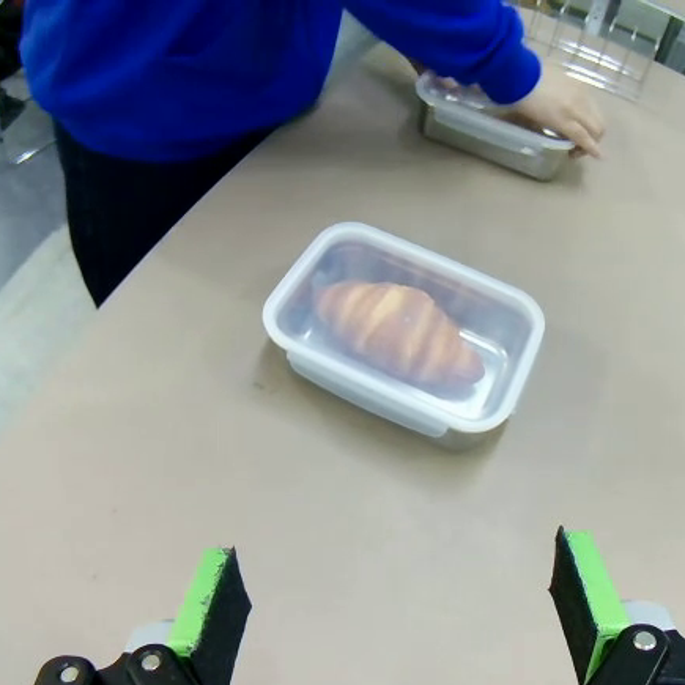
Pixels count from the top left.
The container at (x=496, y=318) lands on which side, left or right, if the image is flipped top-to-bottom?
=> Right.
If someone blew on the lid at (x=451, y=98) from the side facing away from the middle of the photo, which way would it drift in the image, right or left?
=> Left.
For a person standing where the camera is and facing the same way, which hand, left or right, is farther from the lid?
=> Left.
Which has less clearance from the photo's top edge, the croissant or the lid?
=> The lid.
